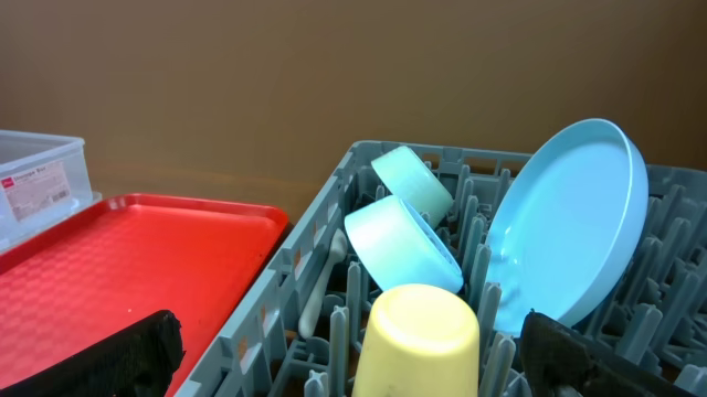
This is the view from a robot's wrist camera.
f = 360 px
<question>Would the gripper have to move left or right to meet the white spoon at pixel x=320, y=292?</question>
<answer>Left.</answer>
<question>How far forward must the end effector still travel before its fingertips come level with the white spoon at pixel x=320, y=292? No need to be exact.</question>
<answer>About 8 inches.</answer>
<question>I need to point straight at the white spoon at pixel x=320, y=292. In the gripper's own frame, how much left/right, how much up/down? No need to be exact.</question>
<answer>Left: 1 inch, down: 6 inches.</answer>
